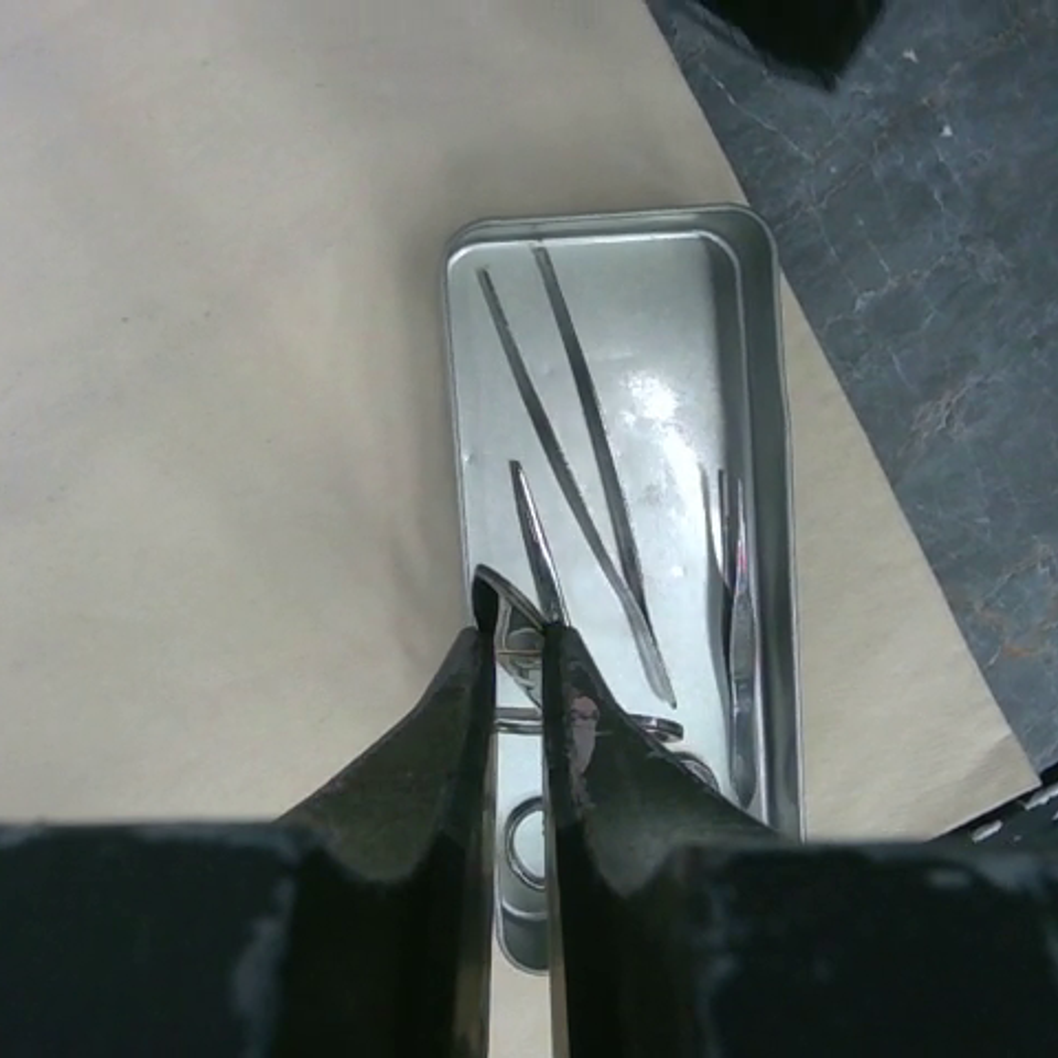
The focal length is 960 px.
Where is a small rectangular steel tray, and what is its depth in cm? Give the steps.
Pixel: (671, 270)
Edges: (463, 538), (791, 518)
Span in the image = √((791 - 463)² + (538 - 518)²) = 329 px
True span ≈ 9.5 cm
Depth = focal length · true span / span in the image = 960 · 9.5 / 329 = 27.7 cm
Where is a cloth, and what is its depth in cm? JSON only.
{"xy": [20, 571], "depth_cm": 25.5}
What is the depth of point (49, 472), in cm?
25.3
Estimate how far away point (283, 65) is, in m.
0.250
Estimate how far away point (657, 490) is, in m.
0.276
